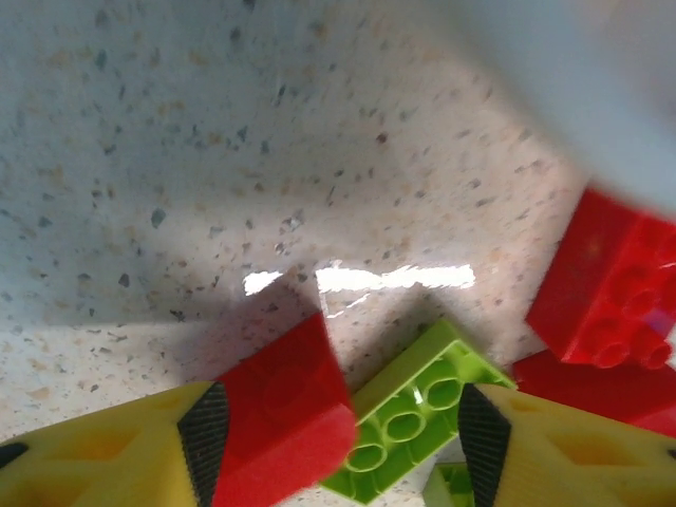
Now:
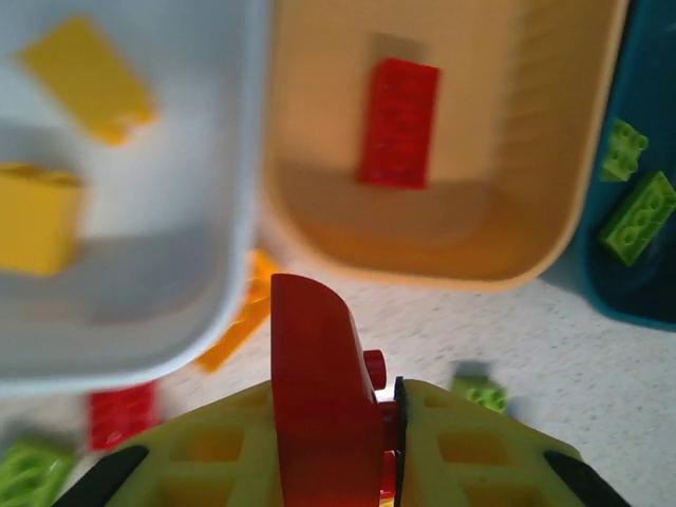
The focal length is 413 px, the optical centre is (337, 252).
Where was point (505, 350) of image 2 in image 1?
out of view
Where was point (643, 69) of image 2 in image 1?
out of view
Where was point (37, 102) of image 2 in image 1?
out of view
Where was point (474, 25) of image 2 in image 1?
out of view
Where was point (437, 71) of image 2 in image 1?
out of view
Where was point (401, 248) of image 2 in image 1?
out of view
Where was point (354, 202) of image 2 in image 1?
out of view
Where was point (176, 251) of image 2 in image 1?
out of view
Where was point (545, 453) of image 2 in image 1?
on the gripper
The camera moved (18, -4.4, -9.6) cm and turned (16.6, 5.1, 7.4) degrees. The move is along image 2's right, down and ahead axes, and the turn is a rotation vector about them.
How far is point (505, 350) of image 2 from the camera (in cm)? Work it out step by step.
Match in image 1: out of view, so can't triangulate
Depth ≈ 29.1 cm
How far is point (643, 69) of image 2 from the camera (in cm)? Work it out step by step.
Match in image 1: out of view, so can't triangulate
Depth ≈ 28.3 cm
